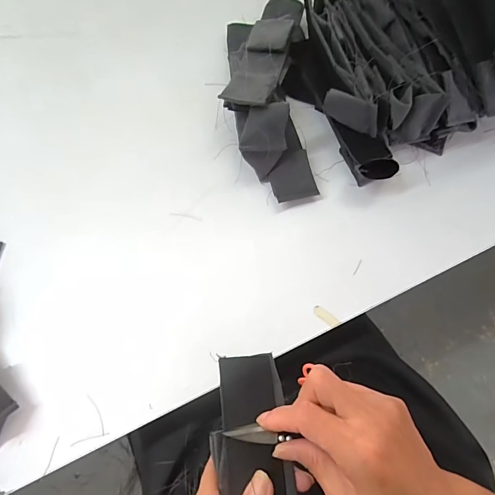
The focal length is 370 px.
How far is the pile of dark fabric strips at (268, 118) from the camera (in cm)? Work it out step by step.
Edge pixels: (248, 38), (274, 194)
True span ≈ 17.0 cm
Apparent span = √((274 - 248)² + (194 - 38)²) = 158 px
Depth = focal length × true span / apparent span = 370 × 17.0 / 158 = 39.8 cm
